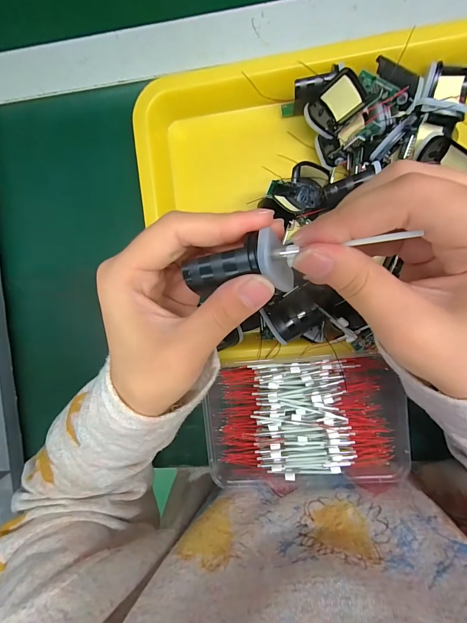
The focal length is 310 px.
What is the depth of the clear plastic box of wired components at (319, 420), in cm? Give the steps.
Edge pixels: (205, 432), (407, 416)
True span ≈ 18.4 cm
Span in the image = √((407 − 205)² + (432 − 416)²) = 203 px
Depth = focal length × true span ÷ span in the image = 310 × 18.4 ÷ 203 = 28.1 cm
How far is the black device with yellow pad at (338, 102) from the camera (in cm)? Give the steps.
Edge pixels: (311, 128), (359, 80)
True span ≈ 5.7 cm
Span in the image = √((359 − 311)² + (128 − 80)²) = 68 px
Depth = focal length × true span ÷ span in the image = 310 × 5.7 ÷ 68 = 26.0 cm
